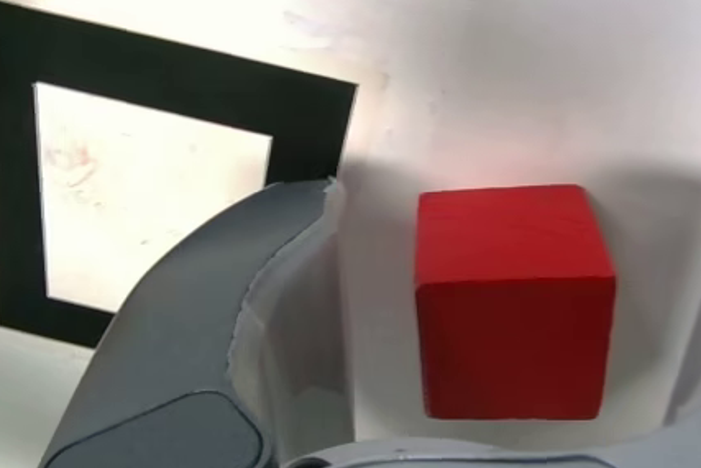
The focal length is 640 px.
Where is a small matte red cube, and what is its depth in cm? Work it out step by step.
Pixel: (517, 284)
Opposite edges: (416, 302), (613, 302)
Apparent size = 613 - 416 = 197 px
True size ≈ 3.6 cm
Depth = focal length × true size / apparent size = 640 × 3.6 / 197 = 11.7 cm
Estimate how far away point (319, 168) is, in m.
0.162
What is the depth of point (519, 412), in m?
0.134
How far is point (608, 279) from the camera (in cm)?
11.7
